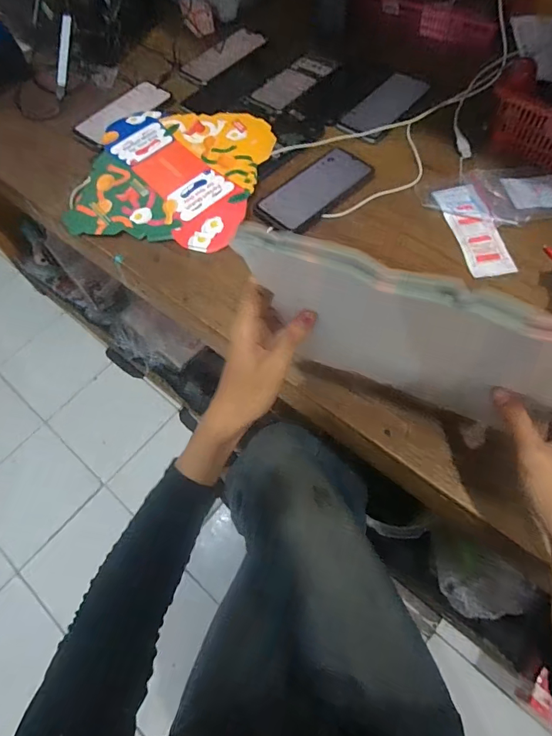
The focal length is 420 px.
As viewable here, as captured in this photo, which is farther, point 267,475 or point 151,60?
point 151,60

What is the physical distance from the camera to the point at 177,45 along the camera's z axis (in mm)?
803

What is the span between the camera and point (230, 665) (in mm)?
477

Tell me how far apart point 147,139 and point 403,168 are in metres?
0.394

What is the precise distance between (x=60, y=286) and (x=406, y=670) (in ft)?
4.584

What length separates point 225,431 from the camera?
1.168 ft

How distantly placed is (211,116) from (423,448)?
1.957 feet

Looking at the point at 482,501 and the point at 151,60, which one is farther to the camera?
the point at 151,60

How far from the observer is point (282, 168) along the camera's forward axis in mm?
613

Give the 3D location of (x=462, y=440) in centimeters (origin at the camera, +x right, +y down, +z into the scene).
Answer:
(19.2, 7.5, 43.7)

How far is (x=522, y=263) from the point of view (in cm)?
53.4

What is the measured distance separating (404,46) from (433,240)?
460 millimetres

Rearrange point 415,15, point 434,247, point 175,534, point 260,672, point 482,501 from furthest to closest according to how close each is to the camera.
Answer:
1. point 415,15
2. point 434,247
3. point 260,672
4. point 482,501
5. point 175,534

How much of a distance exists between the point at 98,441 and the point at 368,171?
1.102m

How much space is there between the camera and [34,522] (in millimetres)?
1183

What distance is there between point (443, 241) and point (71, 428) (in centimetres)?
120.2

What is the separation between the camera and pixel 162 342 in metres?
1.201

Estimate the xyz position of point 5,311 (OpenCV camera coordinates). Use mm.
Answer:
(-966, -202, 1514)

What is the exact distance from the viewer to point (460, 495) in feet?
1.327

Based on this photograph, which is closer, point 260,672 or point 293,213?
point 260,672

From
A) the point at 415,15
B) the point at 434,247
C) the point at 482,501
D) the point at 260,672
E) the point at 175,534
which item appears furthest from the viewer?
the point at 415,15

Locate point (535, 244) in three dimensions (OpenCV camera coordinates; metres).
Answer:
(0.332, -0.158, 0.542)

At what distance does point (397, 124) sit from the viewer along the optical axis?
2.106 ft
